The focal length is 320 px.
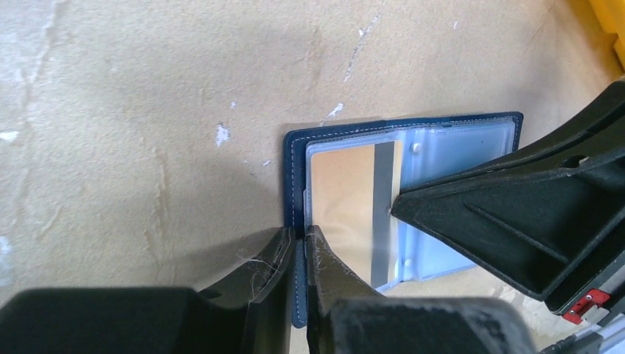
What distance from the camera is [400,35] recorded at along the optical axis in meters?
0.16

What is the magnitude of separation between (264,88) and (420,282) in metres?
0.17

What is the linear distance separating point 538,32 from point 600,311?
0.17 meters

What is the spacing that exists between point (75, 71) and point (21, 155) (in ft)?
0.10

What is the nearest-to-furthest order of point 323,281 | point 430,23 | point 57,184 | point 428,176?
point 323,281
point 57,184
point 430,23
point 428,176

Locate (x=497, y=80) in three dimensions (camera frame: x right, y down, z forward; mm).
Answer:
(116, -64, 202)

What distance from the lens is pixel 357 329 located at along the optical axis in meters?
0.03

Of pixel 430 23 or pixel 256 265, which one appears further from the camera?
pixel 430 23

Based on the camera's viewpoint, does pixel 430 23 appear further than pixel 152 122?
Yes

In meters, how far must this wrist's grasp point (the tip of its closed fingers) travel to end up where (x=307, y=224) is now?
0.008

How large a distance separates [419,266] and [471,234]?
0.172ft

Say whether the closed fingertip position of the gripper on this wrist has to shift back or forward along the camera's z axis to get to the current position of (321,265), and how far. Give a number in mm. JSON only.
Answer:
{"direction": "back", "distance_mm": 55}

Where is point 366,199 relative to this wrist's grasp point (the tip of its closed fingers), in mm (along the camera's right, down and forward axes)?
(34, -15, 22)

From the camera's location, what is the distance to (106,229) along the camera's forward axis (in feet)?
0.38

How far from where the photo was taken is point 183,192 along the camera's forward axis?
0.12 metres

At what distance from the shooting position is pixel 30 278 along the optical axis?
0.11 metres

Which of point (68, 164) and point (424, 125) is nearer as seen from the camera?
point (68, 164)

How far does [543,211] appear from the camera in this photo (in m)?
0.15

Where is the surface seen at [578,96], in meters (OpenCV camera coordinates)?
(0.216, -0.069, 0.259)

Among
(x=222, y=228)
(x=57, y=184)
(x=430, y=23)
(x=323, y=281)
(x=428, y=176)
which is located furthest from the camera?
(x=428, y=176)

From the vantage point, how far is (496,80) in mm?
202

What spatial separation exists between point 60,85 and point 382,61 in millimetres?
129

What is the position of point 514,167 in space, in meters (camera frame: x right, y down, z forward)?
(0.094, -0.006, 0.149)

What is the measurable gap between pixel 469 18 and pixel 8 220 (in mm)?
224

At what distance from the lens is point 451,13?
0.551 ft

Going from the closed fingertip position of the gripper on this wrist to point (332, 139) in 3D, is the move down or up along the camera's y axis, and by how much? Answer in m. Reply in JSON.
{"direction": "up", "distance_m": 0.044}

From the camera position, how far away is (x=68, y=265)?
0.367 ft
